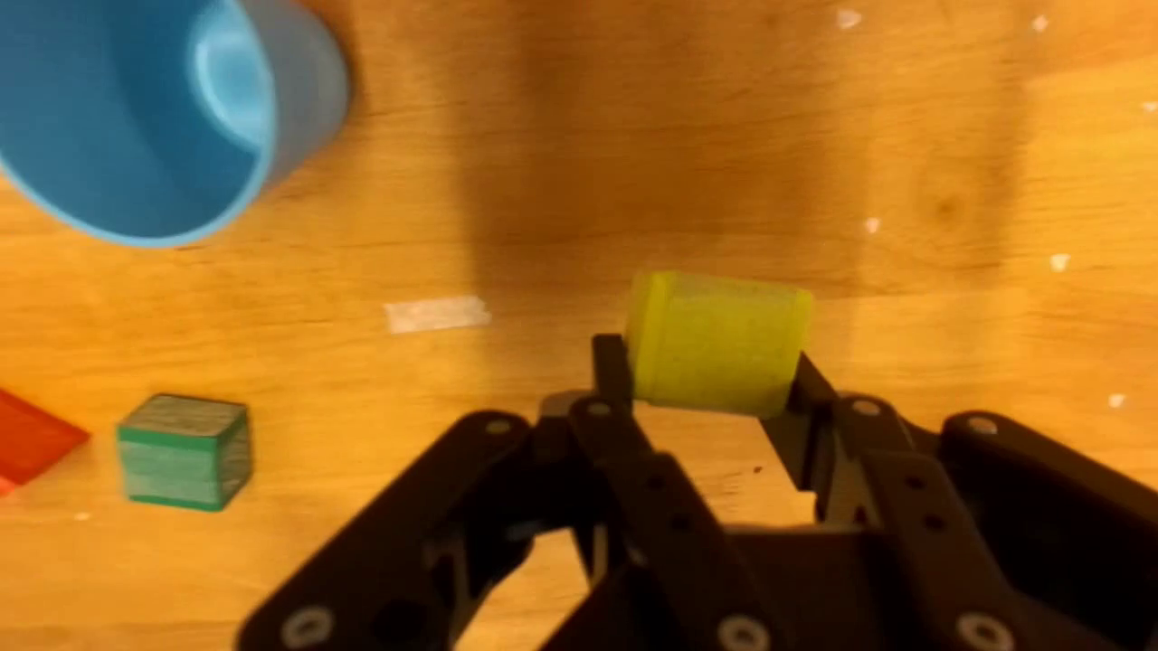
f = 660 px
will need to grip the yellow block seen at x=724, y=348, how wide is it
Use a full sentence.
For the yellow block seen at x=724, y=348, the width is 0.038 metres.

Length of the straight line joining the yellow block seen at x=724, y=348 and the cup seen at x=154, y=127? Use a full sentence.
The cup seen at x=154, y=127 lies at a distance from the yellow block seen at x=724, y=348 of about 0.211 metres.

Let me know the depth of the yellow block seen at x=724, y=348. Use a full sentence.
From the lens, the yellow block seen at x=724, y=348 is about 0.143 metres away.

